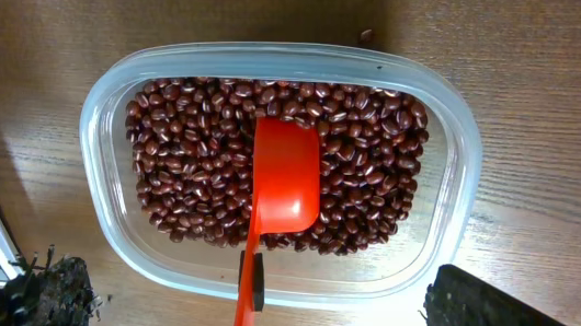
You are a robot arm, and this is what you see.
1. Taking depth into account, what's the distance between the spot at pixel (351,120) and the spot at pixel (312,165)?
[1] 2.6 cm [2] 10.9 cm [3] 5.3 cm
1
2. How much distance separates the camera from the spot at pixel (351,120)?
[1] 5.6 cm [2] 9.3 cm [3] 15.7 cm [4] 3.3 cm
3
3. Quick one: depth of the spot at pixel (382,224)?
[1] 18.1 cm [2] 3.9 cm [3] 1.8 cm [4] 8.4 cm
1
